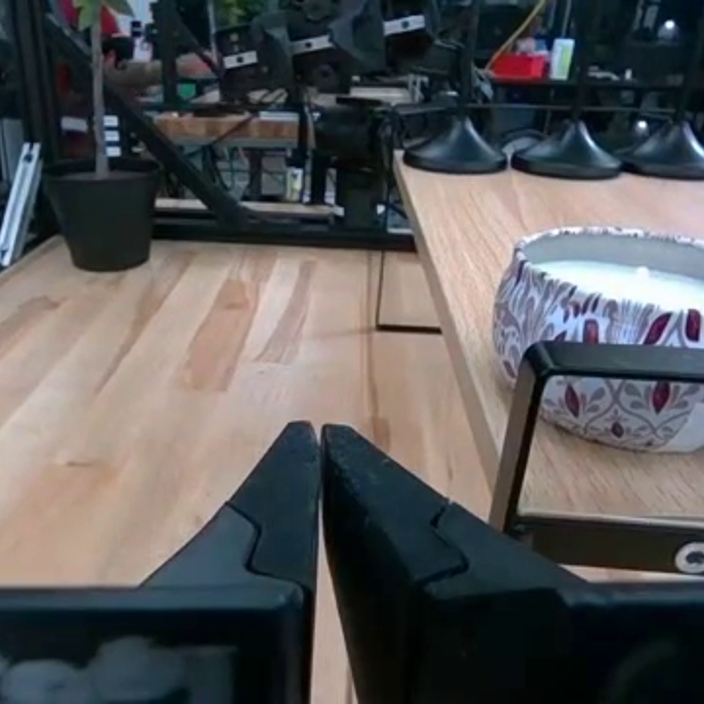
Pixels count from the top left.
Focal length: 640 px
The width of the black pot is 3.6 inches.
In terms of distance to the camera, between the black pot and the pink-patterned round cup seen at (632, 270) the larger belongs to the black pot.
